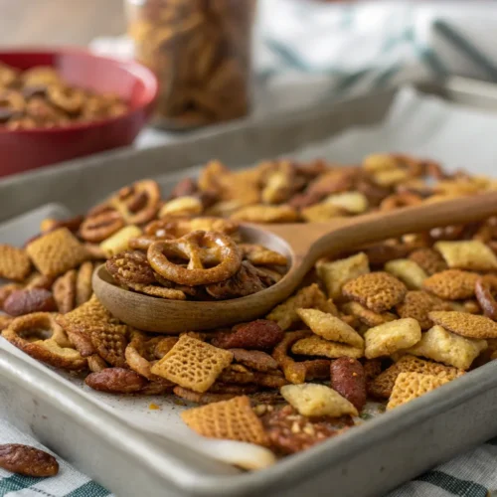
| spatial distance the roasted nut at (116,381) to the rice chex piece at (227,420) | 4.5 centimeters |
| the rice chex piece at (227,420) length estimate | 2.6 centimeters |
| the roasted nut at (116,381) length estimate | 2.1 centimeters |
